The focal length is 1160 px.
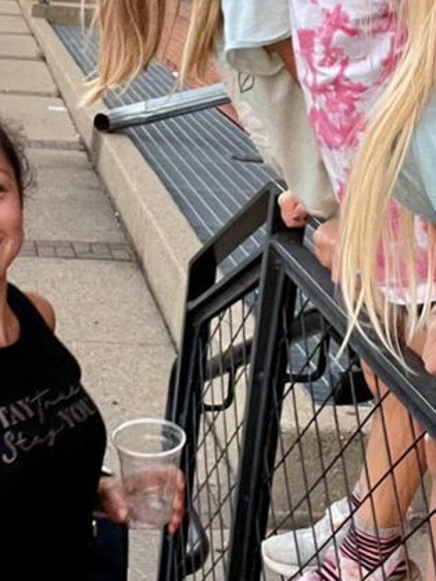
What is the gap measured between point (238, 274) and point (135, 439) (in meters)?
0.47

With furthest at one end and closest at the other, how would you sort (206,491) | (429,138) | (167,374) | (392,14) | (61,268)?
(61,268) > (167,374) > (206,491) > (392,14) > (429,138)

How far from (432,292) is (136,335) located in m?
3.76

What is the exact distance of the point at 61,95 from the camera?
11.9 meters

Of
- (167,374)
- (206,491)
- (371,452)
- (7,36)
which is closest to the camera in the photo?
(371,452)

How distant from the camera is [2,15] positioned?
18862mm

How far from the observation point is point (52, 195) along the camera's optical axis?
26.7ft

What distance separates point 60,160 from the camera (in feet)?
29.9

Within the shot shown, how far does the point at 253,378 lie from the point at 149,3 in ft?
4.07

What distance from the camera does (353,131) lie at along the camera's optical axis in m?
2.23

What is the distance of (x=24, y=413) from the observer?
2.20 m

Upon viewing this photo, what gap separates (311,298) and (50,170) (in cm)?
713

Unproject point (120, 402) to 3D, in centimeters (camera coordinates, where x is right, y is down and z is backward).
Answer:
(-42, 47, -490)

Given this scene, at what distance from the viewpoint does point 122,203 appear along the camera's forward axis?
7533 millimetres

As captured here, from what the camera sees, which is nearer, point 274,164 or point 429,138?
point 429,138

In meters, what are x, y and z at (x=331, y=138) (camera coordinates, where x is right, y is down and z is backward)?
(0.22, -0.30, -2.28)

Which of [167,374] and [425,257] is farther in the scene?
[167,374]

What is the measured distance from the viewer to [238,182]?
23.2ft

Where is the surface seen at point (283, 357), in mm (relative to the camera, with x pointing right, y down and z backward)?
(119, 122, -2134)

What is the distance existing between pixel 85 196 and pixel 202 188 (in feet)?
4.76

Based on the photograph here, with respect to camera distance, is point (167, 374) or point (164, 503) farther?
point (167, 374)

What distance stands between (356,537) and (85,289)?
12.4ft

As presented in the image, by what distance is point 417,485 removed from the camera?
2.77m
